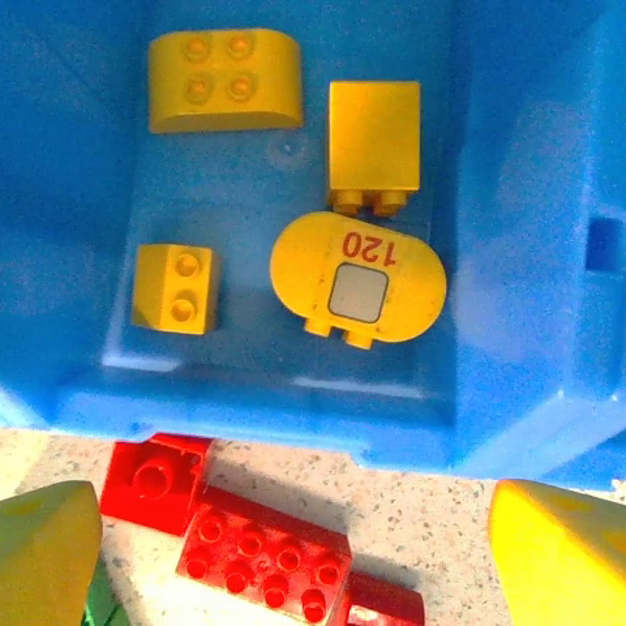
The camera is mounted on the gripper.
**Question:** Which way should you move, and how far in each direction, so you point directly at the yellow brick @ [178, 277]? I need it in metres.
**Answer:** left 0.041; up 0.004

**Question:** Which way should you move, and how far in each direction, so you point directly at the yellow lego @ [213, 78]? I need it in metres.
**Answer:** left 0.030; up 0.068

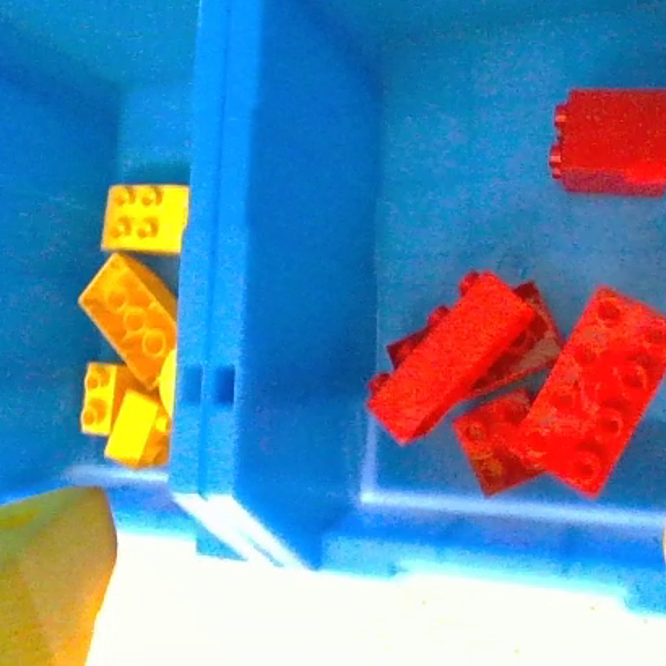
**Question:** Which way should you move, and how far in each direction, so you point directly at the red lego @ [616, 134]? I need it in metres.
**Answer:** right 0.084; up 0.019

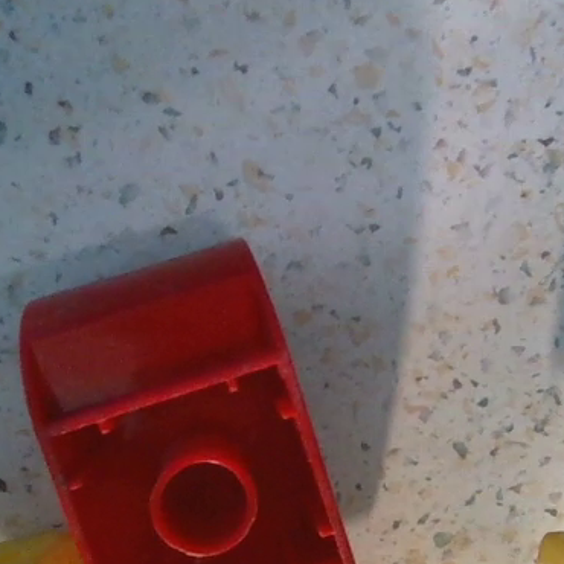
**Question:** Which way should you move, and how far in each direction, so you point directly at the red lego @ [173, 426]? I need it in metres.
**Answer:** left 0.017; up 0.030

